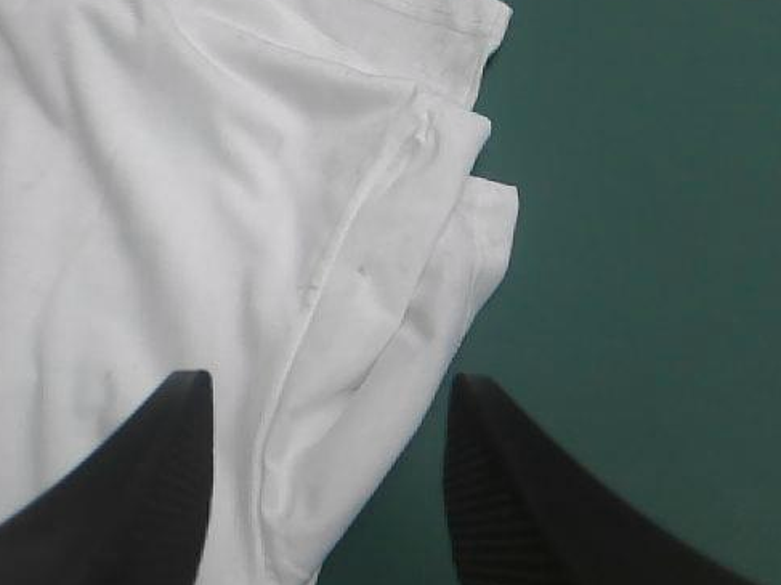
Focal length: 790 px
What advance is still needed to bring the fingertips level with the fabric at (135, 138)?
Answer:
It's 0.251 metres.
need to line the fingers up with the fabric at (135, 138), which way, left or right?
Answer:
I'm going with left.
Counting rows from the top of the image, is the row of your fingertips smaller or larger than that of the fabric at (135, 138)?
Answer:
The row number is larger for the fingertips.
